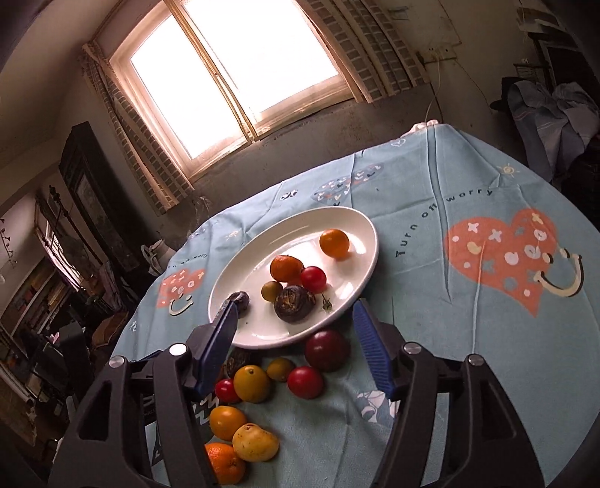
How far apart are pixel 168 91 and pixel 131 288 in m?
1.693

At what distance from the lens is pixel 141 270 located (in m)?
1.508

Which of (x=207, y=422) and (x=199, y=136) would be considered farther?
(x=199, y=136)

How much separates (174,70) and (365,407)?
160.5 centimetres

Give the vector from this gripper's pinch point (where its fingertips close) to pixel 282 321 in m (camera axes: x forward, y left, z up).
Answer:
(0.132, 0.018, -0.053)

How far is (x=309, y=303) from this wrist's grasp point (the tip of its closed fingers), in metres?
0.121

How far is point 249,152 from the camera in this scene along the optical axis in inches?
43.72

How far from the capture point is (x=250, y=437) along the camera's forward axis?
13.5 cm

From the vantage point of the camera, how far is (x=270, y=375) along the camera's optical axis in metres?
0.195

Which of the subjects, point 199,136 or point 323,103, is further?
point 199,136

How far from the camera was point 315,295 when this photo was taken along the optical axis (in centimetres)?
26.9

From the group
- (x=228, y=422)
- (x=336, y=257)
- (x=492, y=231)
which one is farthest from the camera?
(x=336, y=257)

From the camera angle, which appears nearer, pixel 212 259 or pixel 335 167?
pixel 212 259

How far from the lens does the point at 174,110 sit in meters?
1.089

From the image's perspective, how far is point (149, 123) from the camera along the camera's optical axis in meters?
1.034

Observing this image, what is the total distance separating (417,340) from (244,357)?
17.2 cm

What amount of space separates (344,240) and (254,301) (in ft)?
0.494

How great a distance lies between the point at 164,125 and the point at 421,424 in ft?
5.326

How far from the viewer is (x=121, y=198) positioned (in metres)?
1.328

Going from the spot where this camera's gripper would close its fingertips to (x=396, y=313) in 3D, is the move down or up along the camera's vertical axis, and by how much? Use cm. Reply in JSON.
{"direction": "down", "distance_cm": 2.7}

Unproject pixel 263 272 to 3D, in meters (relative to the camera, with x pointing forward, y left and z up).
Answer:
(0.365, 0.054, -0.043)

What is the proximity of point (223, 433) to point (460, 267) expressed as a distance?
0.277 meters

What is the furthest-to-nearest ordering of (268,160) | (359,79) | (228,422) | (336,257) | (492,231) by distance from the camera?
(268,160), (359,79), (336,257), (492,231), (228,422)

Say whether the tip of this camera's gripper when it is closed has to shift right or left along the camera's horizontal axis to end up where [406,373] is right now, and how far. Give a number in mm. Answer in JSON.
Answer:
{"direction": "right", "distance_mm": 37}

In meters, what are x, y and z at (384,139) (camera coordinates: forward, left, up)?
(0.963, -0.416, 0.507)

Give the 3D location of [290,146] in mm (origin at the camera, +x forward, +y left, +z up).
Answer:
(1067, 30, 485)

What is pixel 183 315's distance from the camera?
385mm
